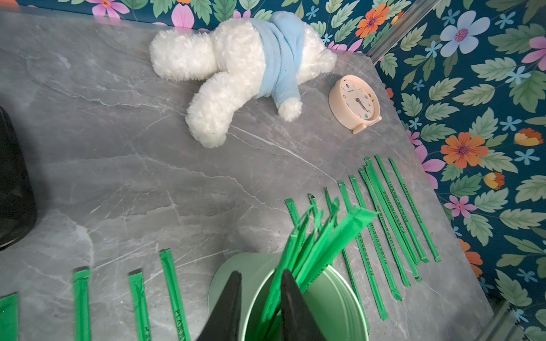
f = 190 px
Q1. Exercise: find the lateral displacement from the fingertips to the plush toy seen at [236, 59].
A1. About 1.6 in to the left.

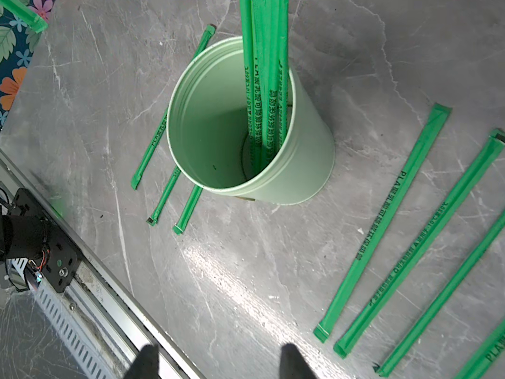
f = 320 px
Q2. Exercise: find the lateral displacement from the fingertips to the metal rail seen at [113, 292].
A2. About 5.5 in to the left.

